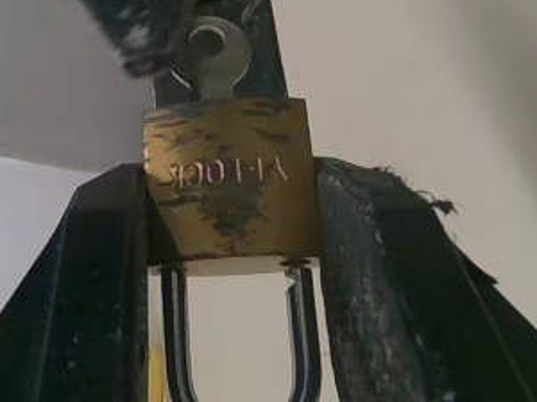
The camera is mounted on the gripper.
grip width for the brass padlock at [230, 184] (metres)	0.022
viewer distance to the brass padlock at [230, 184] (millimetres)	91
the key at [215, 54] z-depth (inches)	4.5
